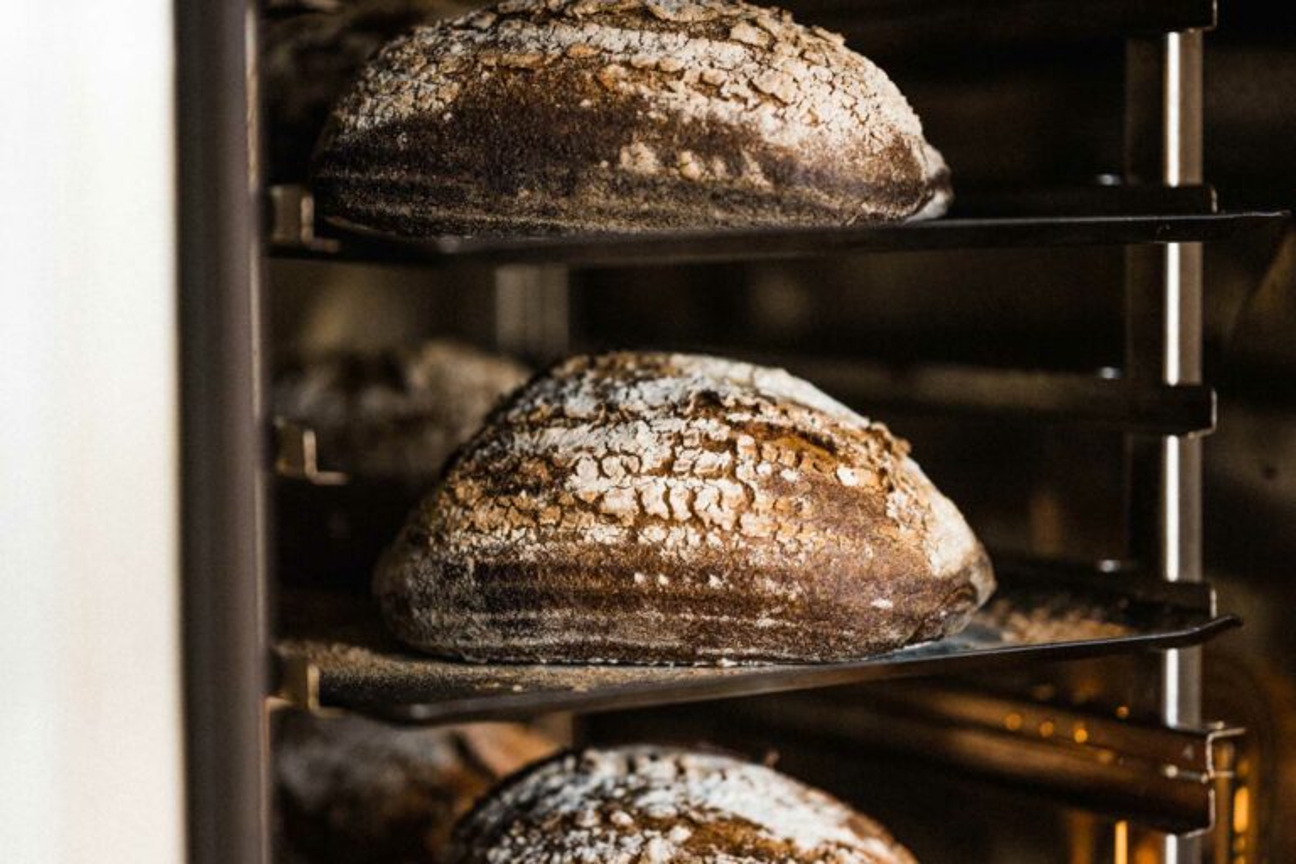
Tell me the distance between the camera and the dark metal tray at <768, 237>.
As far as I can tell, the dark metal tray at <768, 237> is 1.25 m from the camera.
